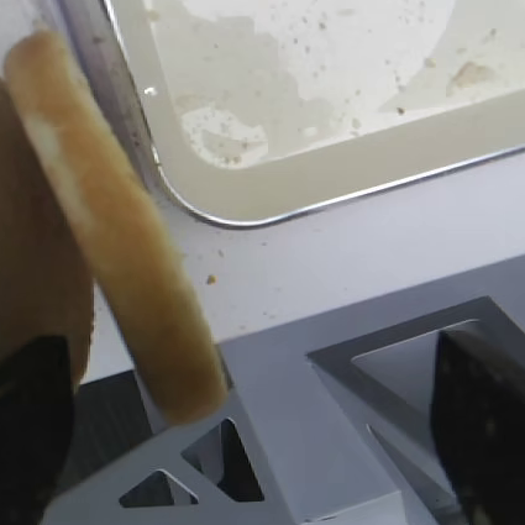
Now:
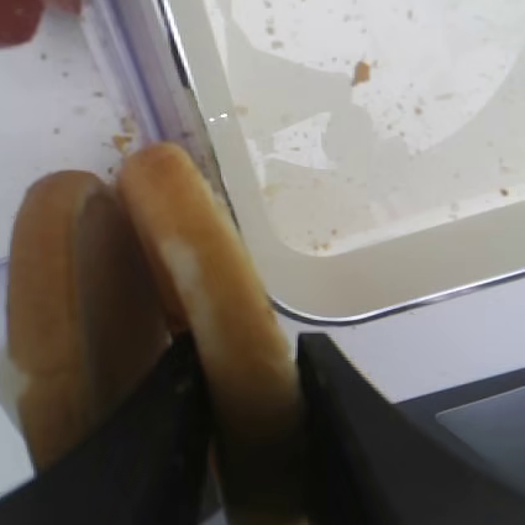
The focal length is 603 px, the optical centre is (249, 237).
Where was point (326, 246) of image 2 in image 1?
[237, 159]
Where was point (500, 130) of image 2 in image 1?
[397, 49]
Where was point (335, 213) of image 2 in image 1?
[245, 126]
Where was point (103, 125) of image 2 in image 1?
[12, 26]
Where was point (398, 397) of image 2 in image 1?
[307, 311]
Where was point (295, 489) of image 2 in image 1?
moved
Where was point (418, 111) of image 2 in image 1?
[322, 26]
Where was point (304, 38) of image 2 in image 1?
out of view
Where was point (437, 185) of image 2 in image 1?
[341, 102]
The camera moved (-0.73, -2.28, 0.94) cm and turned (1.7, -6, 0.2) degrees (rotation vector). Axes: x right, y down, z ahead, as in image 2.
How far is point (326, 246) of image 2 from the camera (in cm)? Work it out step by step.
Same point in image 1: (237, 159)
Lens distortion: small
Without the rotation = (237, 159) rotated by (-1.7, 6, -0.2) degrees = (300, 177)
Shift in y = 177 - 246 = -69 px
Pixels from centre = 177 - 237 = -60 px
Depth = (focal length * move down - pixels from centre * move ahead) / shift = (603 * (-2.28) - (-60) * 0.94) / (-69) = (-1374.84 - (-56.4)) / (-69) = -1318.44 / (-69) = 19.1 cm
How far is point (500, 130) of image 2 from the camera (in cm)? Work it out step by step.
Same point in image 1: (397, 49)
Lens distortion: small
Without the rotation = (397, 49) rotated by (-1.7, 6, -0.2) degrees = (464, 62)
Shift in y = 62 - 130 = -68 px
Pixels from centre = 62 - 237 = -175 px
Depth = (focal length * move down - pixels from centre * move ahead) / shift = (603 * (-2.28) - (-175) * 0.94) / (-68) = (-1374.84 - (-164.5)) / (-68) = -1210.34 / (-68) = 17.8 cm
